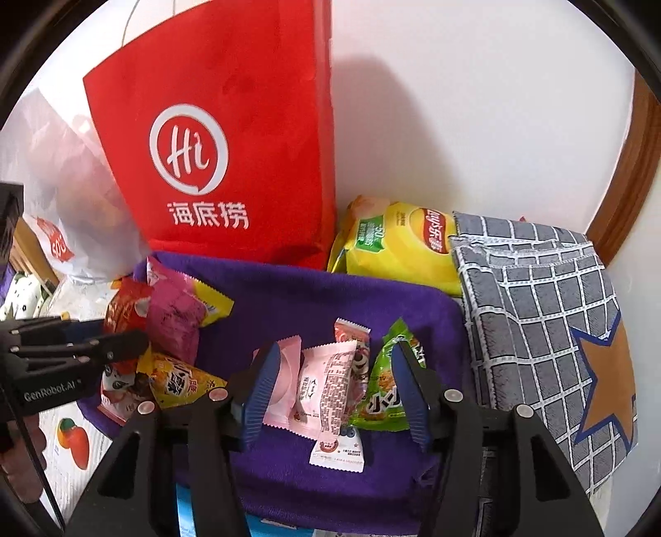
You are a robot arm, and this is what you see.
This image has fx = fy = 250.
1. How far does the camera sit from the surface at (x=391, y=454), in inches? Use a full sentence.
The estimated depth of the surface at (x=391, y=454) from the camera is 6.0 in.
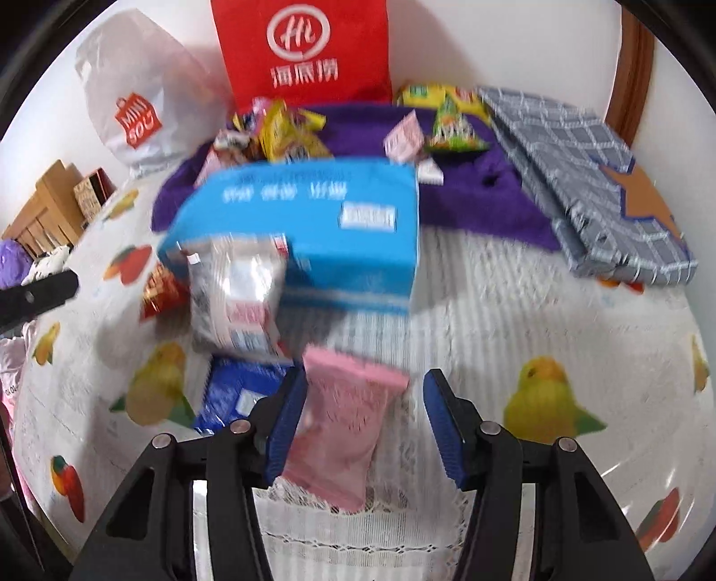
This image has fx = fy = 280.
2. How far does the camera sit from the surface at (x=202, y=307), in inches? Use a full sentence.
The estimated depth of the surface at (x=202, y=307) from the camera is 5.1 in.
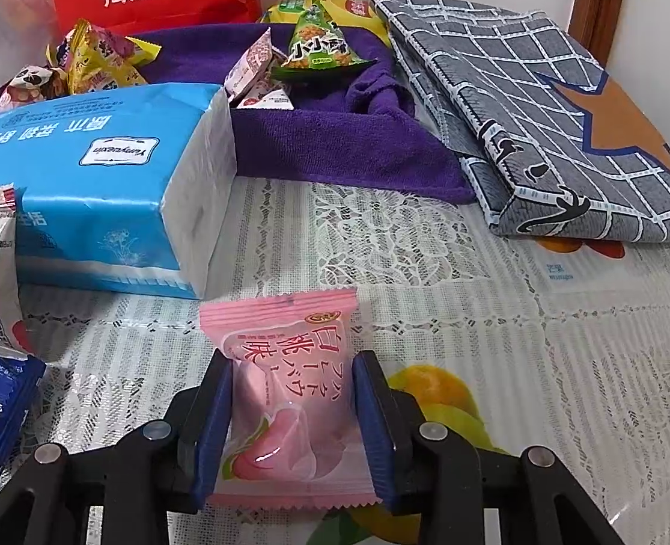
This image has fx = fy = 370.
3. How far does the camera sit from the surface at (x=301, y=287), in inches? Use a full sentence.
The estimated depth of the surface at (x=301, y=287) from the camera is 5.9 in.
